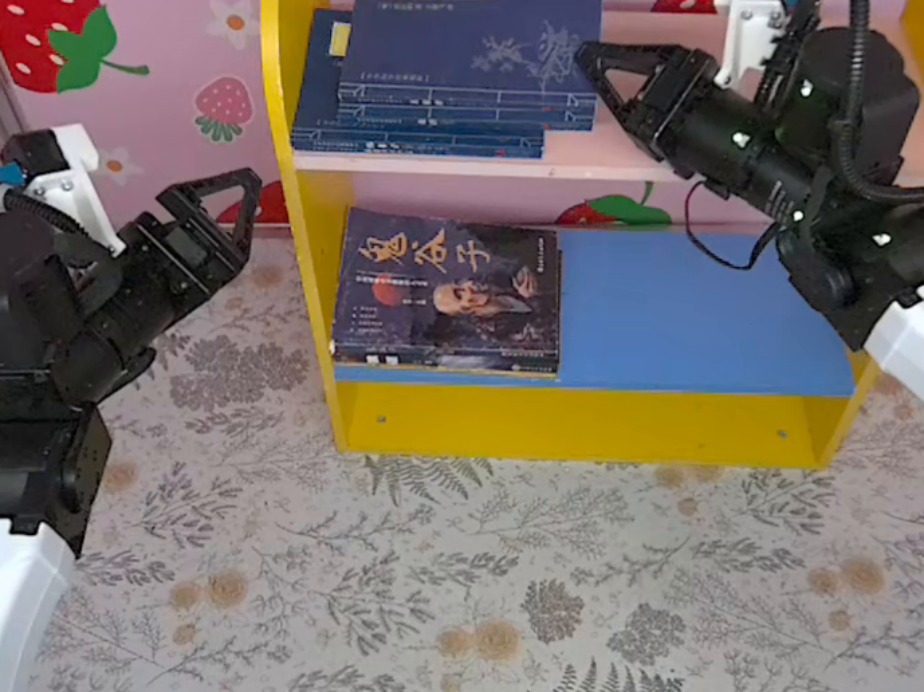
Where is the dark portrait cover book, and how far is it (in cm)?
(416, 290), 93.3 cm
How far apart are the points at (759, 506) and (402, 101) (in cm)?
57.0
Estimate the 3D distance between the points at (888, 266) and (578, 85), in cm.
25.1
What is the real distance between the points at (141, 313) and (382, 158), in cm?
21.6
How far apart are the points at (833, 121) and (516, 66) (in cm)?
24.9
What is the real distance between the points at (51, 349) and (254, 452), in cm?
53.1
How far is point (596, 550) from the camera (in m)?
0.96
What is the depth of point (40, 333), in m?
0.52
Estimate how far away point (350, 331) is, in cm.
90.3
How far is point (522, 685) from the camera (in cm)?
88.1
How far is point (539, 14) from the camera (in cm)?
70.5
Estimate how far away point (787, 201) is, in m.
0.61
